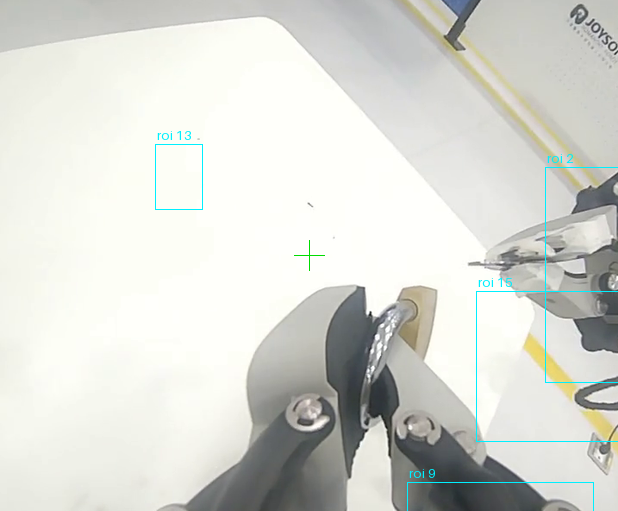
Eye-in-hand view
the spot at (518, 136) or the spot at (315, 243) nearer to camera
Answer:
the spot at (315, 243)
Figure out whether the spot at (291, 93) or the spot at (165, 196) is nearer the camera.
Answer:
the spot at (165, 196)
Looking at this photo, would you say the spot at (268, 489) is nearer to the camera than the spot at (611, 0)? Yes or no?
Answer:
yes
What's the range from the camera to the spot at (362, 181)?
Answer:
roughly 55.6 cm
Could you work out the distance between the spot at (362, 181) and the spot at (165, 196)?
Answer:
roughly 25.1 cm
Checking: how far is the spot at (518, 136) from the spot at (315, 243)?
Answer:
roughly 271.7 cm
